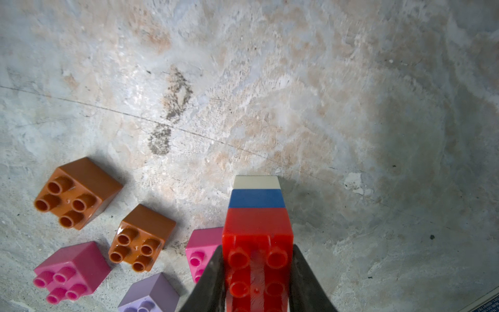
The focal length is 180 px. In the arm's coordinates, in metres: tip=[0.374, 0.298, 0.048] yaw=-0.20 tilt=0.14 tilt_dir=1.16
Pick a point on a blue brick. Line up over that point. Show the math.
Blue brick: pixel (245, 198)
Going straight down, the gripper lands at: (255, 253)
Gap right in the image ≈ -0.006 m
Gap up in the image ≈ 0.022 m
Image right, in the arm's axes = (cos(yaw), sin(yaw)) = (cos(-0.20), sin(-0.20)) = (0.980, -0.199)
Image up, in the arm's axes = (-sin(yaw), cos(yaw)) = (0.199, 0.980)
Move = gap right * image right + gap up * image up = -0.006 * (0.980, -0.199) + 0.022 * (0.199, 0.980) = (-0.002, 0.023) m
Target = tip + move = (0.374, 0.298) + (-0.002, 0.023) = (0.372, 0.321) m
Length of the move = sqrt((-0.002)^2 + 0.023^2) = 0.023 m
Lined up to begin with (within 0.02 m)? 0.023 >= 0.02, so no
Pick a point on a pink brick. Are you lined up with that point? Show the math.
Pink brick: pixel (71, 273)
Going straight down, the gripper lands at: (255, 253)
Gap right in the image ≈ -0.134 m
Gap up in the image ≈ -0.042 m
Image right, in the arm's axes = (cos(yaw), sin(yaw)) = (cos(-0.20), sin(-0.20)) = (0.980, -0.199)
Image up, in the arm's axes = (-sin(yaw), cos(yaw)) = (0.199, 0.980)
Move = gap right * image right + gap up * image up = -0.134 * (0.980, -0.199) + (-0.042) * (0.199, 0.980) = (-0.140, -0.014) m
Target = tip + move = (0.374, 0.298) + (-0.140, -0.014) = (0.234, 0.284) m
Length of the move = sqrt((-0.140)^2 + (-0.014)^2) = 0.141 m
Lined up (within 0.02 m)? 0.141 >= 0.02, so no
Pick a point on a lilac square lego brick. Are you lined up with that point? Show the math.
Lilac square lego brick: pixel (151, 295)
Going straight down, the gripper lands at: (255, 253)
Gap right in the image ≈ -0.082 m
Gap up in the image ≈ -0.067 m
Image right, in the arm's axes = (cos(yaw), sin(yaw)) = (cos(-0.20), sin(-0.20)) = (0.980, -0.199)
Image up, in the arm's axes = (-sin(yaw), cos(yaw)) = (0.199, 0.980)
Move = gap right * image right + gap up * image up = -0.082 * (0.980, -0.199) + (-0.067) * (0.199, 0.980) = (-0.094, -0.049) m
Target = tip + move = (0.374, 0.298) + (-0.094, -0.049) = (0.280, 0.249) m
Length of the move = sqrt((-0.094)^2 + (-0.049)^2) = 0.106 m
Lined up (within 0.02 m)? 0.106 >= 0.02, so no
